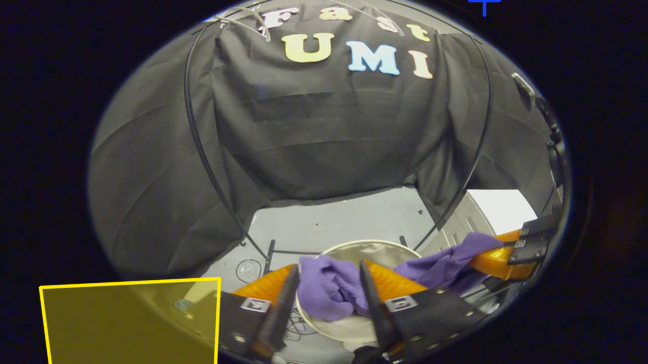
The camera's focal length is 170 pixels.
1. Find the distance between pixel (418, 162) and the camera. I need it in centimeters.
113.6 cm
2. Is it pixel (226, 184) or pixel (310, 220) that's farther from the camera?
pixel (310, 220)
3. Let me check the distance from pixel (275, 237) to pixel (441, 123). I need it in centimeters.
152.7 cm
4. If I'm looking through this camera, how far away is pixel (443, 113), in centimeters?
80.5 cm
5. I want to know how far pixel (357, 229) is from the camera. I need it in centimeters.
106.0 cm
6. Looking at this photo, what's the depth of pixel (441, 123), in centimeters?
87.5 cm
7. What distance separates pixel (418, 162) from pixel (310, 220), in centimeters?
100.9 cm
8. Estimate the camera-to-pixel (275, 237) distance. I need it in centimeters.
106.5 cm
